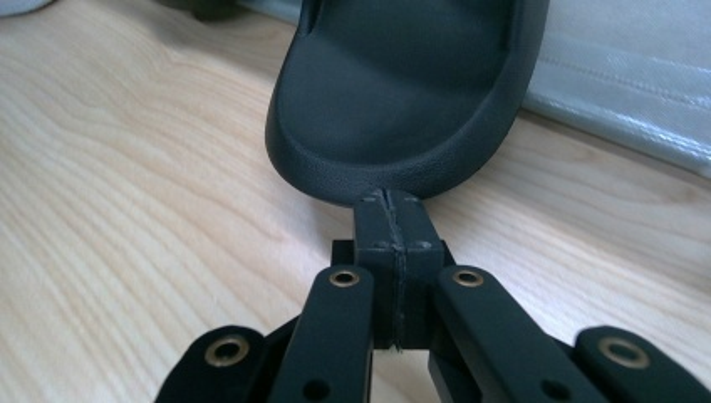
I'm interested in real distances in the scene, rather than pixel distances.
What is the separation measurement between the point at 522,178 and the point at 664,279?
0.181 ft

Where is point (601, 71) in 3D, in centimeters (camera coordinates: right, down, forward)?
(10.5, -5.5, 15.5)

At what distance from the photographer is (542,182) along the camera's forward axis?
14.1cm

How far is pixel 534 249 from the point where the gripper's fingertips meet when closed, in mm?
59

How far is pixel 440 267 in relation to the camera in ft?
0.255

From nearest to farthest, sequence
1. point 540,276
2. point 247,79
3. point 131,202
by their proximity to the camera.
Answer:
point 540,276 → point 131,202 → point 247,79

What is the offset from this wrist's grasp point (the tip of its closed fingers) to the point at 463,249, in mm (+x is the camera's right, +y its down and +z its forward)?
(31, 11, 22)

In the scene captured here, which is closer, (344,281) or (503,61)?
(344,281)

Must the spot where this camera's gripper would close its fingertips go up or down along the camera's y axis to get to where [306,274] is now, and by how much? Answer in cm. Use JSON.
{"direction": "down", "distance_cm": 2.2}

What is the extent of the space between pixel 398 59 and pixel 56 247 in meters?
0.179

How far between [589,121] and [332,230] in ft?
0.366

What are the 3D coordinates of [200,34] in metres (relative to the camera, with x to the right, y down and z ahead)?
(-0.097, -0.105, 0.229)

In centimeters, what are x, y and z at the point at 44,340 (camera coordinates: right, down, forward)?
(-12.9, 5.8, 15.1)

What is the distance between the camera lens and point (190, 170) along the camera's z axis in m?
0.178

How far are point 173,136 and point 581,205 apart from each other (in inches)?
7.53

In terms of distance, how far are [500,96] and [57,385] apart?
19.0 cm

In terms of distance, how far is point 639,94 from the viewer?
0.146 meters

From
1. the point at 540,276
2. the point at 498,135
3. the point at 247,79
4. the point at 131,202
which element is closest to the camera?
the point at 498,135

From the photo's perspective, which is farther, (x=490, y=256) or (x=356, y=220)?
(x=490, y=256)

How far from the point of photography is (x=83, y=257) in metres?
0.167

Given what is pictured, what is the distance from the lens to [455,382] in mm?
66

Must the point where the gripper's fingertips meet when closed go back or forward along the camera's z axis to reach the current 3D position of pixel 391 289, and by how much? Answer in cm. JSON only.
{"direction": "back", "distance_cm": 3.2}

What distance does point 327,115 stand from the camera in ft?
0.403

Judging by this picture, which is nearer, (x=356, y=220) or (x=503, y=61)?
(x=356, y=220)

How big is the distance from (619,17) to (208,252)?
21.2cm

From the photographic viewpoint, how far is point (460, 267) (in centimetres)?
7.6

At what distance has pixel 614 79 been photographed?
151 mm
